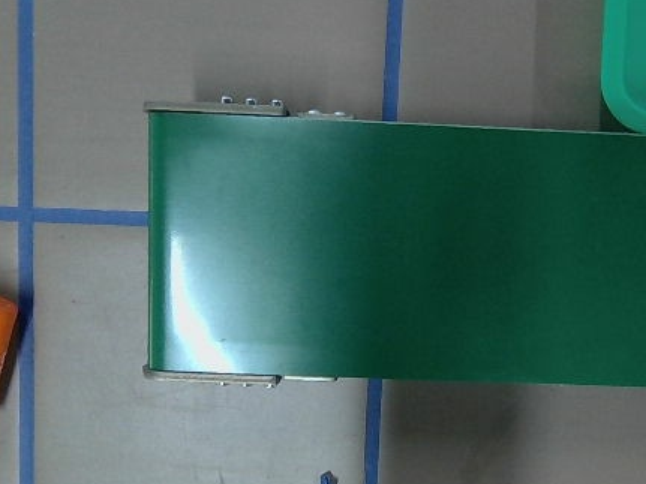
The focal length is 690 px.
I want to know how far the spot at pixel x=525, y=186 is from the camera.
0.389 metres.
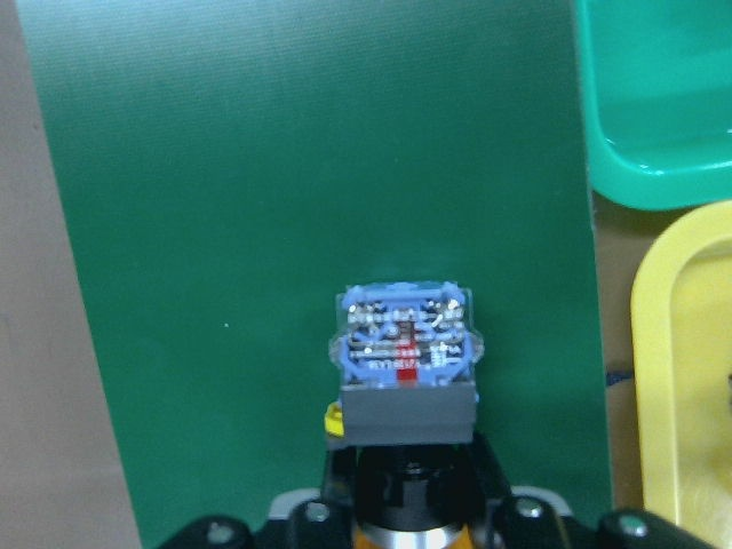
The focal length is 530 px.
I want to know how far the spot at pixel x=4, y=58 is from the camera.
0.213 metres.
